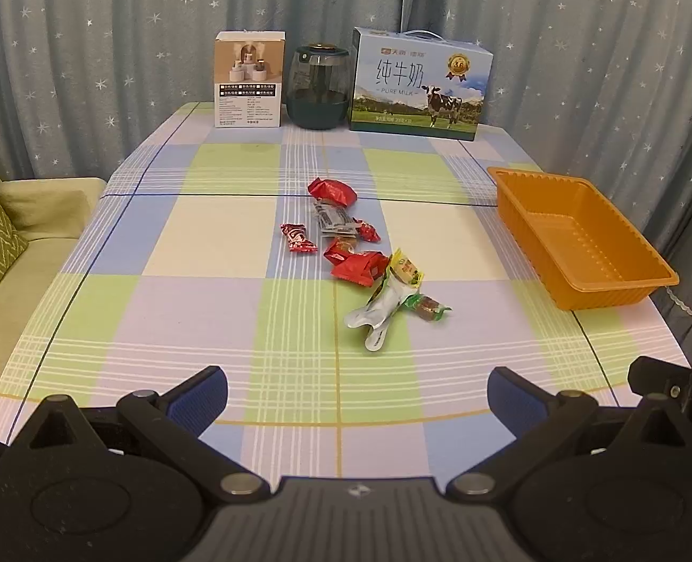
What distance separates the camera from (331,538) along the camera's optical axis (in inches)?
1.92

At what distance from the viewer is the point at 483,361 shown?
372mm

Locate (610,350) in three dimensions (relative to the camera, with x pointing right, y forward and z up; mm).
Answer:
(311, 390, -84)

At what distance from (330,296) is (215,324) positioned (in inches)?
4.89

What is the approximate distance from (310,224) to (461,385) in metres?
0.282

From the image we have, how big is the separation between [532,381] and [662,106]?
1166 millimetres

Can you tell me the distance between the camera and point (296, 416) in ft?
1.031

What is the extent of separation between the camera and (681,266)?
3.516ft

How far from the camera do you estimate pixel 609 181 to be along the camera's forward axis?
1.118 meters

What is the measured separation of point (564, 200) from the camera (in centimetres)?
59.0

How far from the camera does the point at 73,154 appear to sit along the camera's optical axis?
96.9 cm

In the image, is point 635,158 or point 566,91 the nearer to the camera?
point 566,91

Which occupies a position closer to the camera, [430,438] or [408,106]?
[430,438]

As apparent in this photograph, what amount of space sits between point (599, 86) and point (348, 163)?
0.901 meters

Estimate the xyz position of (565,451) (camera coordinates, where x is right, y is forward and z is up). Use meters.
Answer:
(0.045, 0.069, -0.036)

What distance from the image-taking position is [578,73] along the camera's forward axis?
85.0 cm

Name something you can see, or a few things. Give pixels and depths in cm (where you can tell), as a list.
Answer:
- empty orange tray (614,291): 40.1 cm
- small white box (249,81): 67.6 cm
- milk carton box (419,86): 71.3 cm
- silver pouch (377,312): 38.1 cm
- dark glass jar (318,89)
- green-ended candy (428,307): 40.5 cm

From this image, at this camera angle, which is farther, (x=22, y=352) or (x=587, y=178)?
(x=587, y=178)
